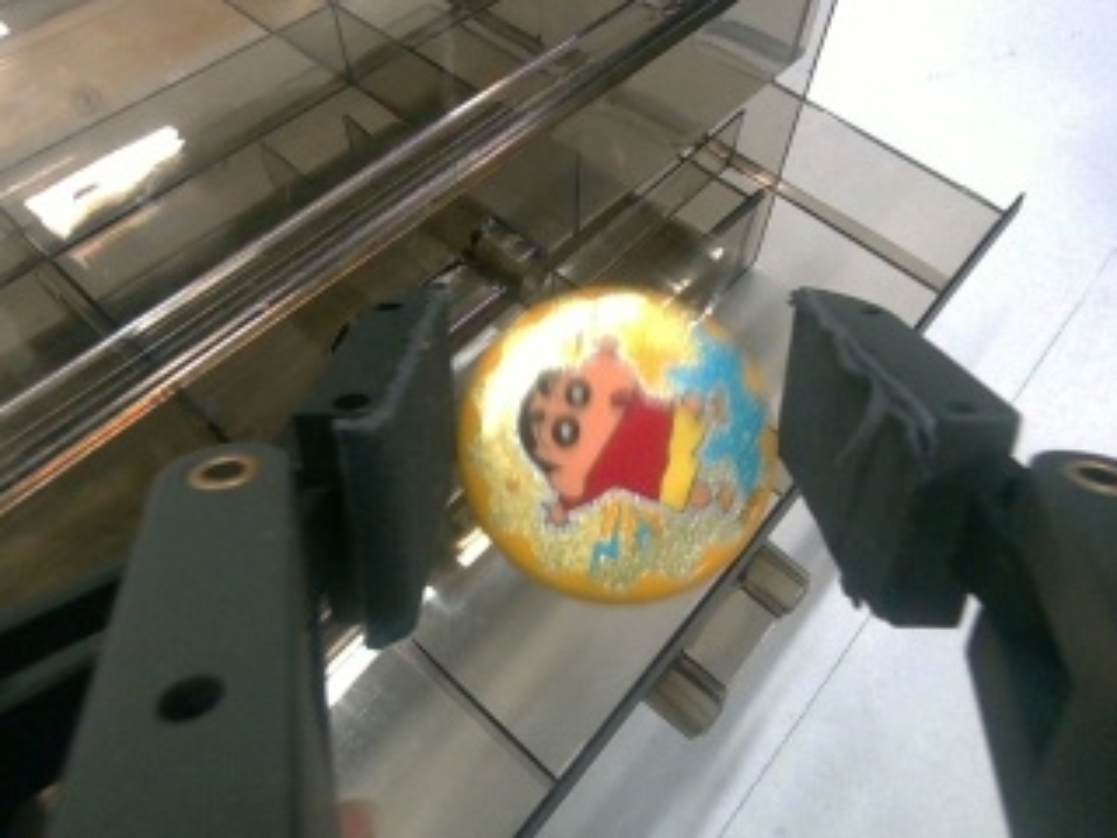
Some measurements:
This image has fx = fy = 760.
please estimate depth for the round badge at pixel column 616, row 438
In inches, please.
Close to 4 inches.
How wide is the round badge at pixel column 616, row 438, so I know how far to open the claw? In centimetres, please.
That'd be about 4 centimetres.
